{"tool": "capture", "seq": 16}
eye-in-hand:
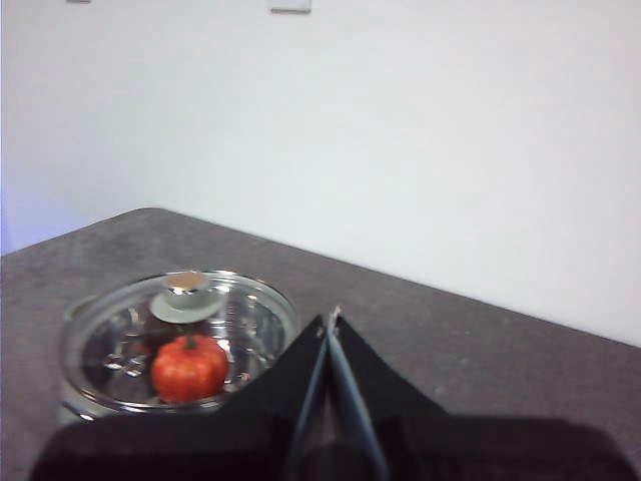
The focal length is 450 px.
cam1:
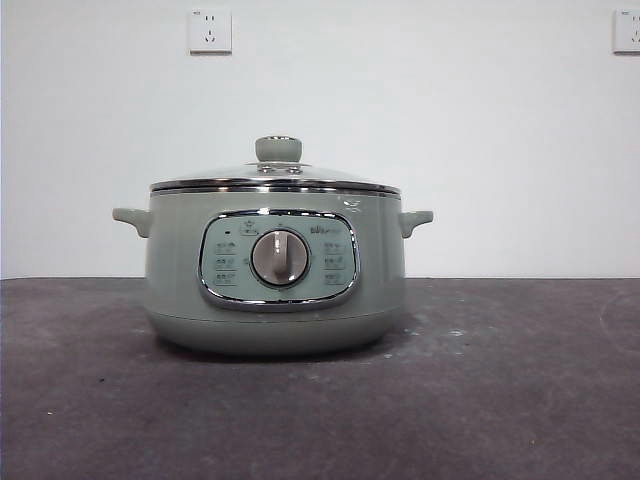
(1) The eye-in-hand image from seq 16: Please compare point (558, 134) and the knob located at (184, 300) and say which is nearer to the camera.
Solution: The knob located at (184, 300), by the look of it.
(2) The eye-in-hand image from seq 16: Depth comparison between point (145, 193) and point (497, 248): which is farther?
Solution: Point (145, 193).
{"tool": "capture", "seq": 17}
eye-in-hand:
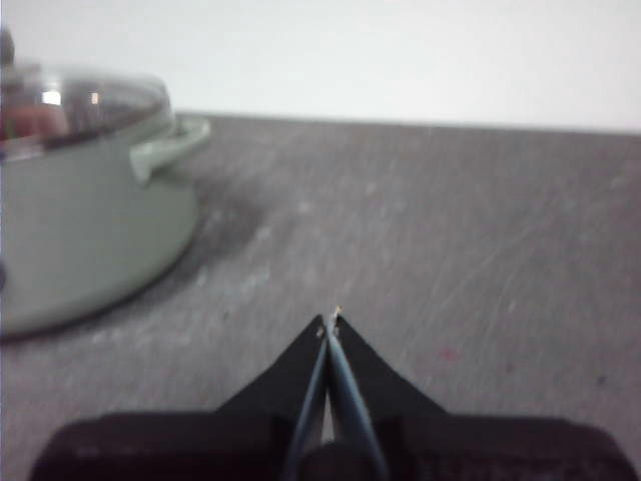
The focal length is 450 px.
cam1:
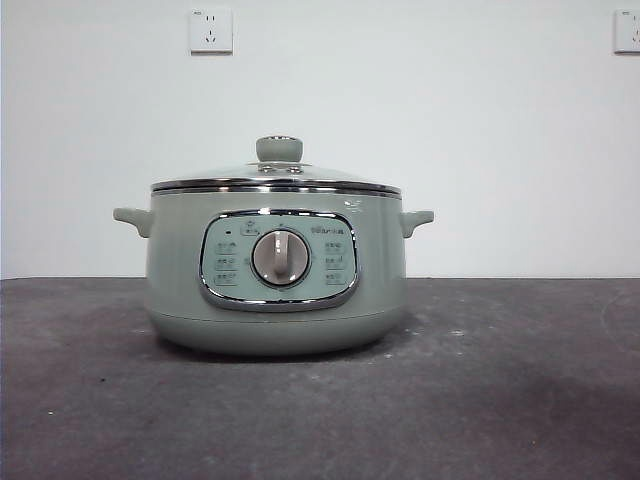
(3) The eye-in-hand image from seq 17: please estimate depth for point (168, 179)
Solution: 336 millimeters, roughly.
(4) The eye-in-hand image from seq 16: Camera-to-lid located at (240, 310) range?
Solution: 558 millimeters from the camera.
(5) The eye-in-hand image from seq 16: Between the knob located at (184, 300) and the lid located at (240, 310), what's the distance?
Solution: Best guess: 117 millimeters.
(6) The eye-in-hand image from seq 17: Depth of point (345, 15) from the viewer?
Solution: Close to 706 millimeters.
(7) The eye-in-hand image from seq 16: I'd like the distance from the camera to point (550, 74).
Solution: Looks like 678 millimeters.
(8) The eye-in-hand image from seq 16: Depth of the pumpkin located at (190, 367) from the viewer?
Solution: Close to 479 millimeters.
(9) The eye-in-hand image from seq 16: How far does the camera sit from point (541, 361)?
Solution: Roughly 688 millimeters.
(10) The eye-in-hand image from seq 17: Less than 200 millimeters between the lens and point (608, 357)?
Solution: no
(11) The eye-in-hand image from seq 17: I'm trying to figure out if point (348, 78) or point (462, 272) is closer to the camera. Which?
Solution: Point (462, 272) is closest.
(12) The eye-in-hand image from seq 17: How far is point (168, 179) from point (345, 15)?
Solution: Roughly 500 millimeters.
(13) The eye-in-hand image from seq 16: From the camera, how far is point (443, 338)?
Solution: Looks like 727 millimeters.
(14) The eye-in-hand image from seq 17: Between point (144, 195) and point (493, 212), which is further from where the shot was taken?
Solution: Probably point (493, 212).
